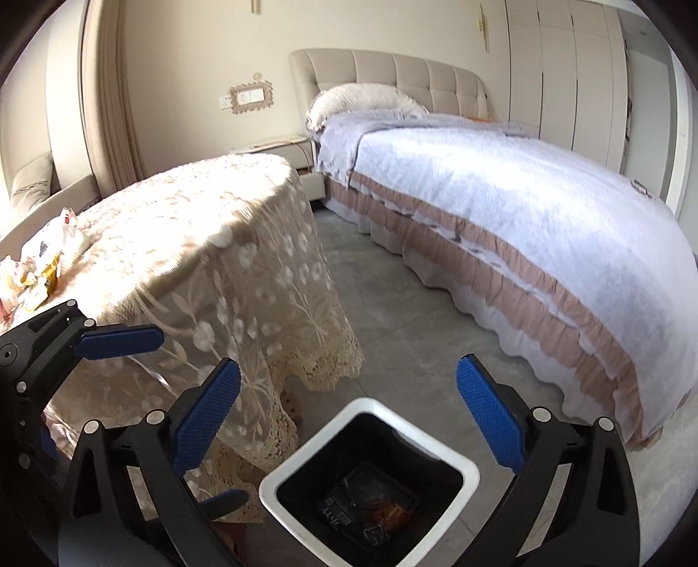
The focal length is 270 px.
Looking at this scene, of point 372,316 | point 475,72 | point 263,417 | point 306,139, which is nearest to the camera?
point 263,417

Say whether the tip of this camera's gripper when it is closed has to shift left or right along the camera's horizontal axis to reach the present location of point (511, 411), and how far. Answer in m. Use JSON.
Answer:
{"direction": "right", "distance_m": 0.051}

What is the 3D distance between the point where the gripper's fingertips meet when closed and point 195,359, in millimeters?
138

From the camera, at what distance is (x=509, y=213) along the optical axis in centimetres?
54.1

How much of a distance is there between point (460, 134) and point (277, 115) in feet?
3.817

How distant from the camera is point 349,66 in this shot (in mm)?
1357

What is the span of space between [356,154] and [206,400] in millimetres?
1171

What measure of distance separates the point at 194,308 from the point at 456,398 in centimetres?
64.7

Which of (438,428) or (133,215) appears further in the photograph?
(438,428)

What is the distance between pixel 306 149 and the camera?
1.362 m

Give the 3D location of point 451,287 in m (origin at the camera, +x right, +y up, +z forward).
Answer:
(0.341, -0.003, 0.848)

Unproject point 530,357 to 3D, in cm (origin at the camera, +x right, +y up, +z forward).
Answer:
(50.2, -19.7, 60.1)

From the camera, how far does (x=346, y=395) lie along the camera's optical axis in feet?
2.147

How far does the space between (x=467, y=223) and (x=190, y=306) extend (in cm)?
69.1

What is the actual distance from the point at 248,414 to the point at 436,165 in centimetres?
77.6

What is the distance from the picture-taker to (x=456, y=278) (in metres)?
0.813

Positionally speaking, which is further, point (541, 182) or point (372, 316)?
point (372, 316)

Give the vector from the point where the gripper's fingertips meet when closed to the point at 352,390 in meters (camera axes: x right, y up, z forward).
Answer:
(0.008, -0.235, 0.538)

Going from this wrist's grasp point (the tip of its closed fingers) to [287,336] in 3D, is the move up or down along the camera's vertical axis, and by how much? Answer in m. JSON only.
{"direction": "down", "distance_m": 0.027}

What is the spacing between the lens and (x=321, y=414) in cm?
61.5

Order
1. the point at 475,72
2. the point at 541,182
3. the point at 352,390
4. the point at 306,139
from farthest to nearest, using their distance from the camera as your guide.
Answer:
the point at 475,72 > the point at 306,139 > the point at 352,390 > the point at 541,182

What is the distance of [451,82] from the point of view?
5.646ft

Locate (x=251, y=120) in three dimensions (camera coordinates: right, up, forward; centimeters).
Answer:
(-62.5, 107.1, 140.6)

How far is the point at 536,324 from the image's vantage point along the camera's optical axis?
55.1 centimetres

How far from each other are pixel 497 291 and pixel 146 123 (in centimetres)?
196.2

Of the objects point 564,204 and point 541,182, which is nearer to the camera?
point 564,204

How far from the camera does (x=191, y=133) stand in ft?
4.121
